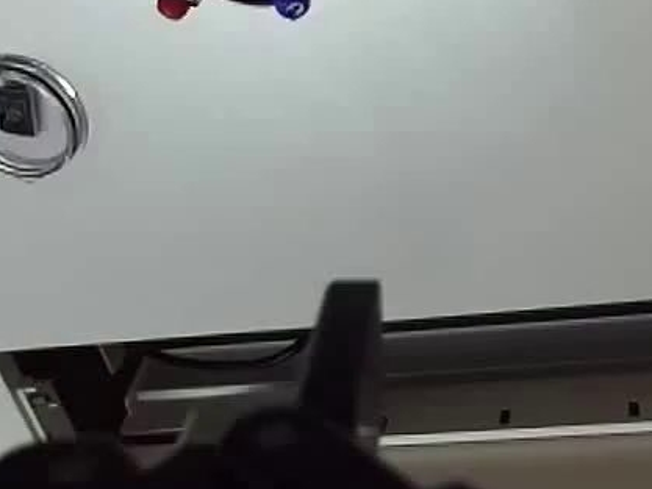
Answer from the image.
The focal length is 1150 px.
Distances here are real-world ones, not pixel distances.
The spot at pixel 605,466 and the spot at pixel 88,366 sit about 16.9 inches from each other.
From the lens, the spot at pixel 329,217 is about 30.1 inches away.
The depth of the spot at pixel 77,335 is 34.2 inches.
Measured from the camera, the spot at pixel 497,291 is 30.4 inches away.
From the viewpoint of this photo, the spot at pixel 585,125 is 27.0 inches away.
The spot at pixel 605,466 is at a depth of 32.0 inches.
The camera sees the spot at pixel 583,303 at a depth of 30.2 inches.
Along the camera's viewing axis, the spot at pixel 88,366 is 38.5 inches out.
